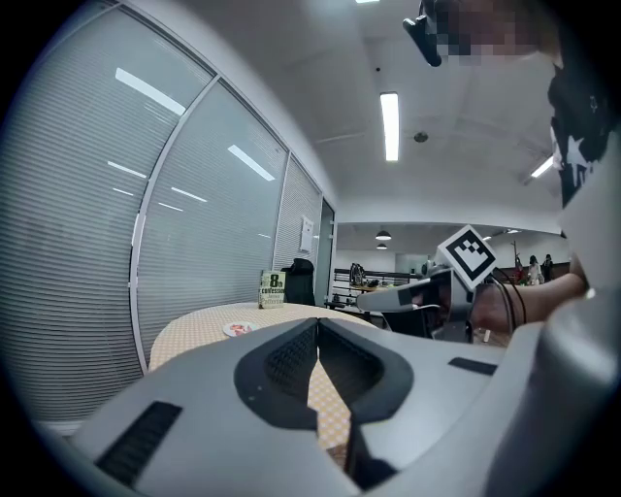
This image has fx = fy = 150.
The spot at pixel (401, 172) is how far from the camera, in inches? 115 in
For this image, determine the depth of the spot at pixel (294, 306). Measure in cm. 103 cm
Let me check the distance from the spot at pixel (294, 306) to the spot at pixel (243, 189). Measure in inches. 39 in
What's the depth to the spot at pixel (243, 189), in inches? 42 in
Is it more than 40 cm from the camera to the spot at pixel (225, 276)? Yes
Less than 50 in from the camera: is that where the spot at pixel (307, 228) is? No
